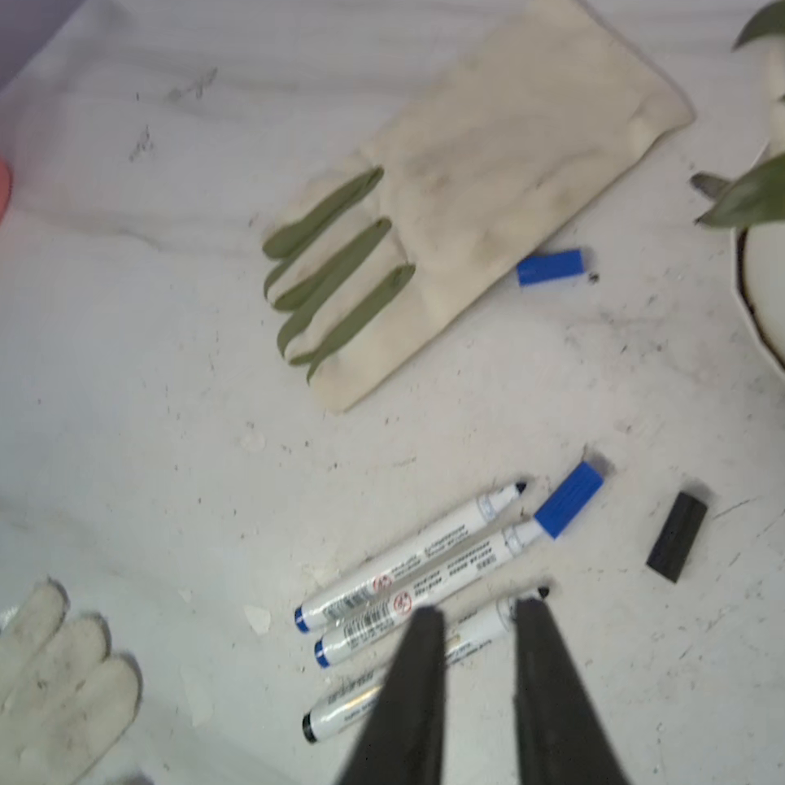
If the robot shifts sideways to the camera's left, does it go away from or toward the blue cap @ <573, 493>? away from
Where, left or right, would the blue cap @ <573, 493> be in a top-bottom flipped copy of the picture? right
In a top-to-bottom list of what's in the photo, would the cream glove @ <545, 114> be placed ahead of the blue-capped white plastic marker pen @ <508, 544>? yes
